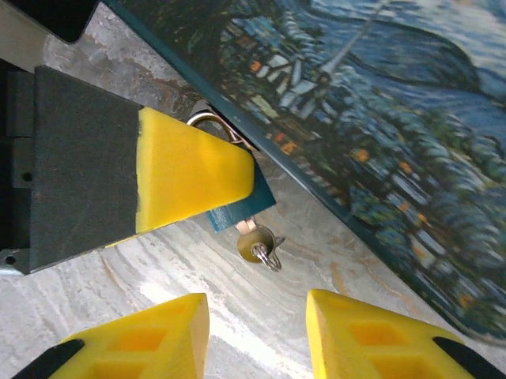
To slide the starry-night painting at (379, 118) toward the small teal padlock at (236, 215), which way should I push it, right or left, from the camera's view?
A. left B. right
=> A
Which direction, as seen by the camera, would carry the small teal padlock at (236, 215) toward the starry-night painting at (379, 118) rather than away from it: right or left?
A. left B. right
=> B
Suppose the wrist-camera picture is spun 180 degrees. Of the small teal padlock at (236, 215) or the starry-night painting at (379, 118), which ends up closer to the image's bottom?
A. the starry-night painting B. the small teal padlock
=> A
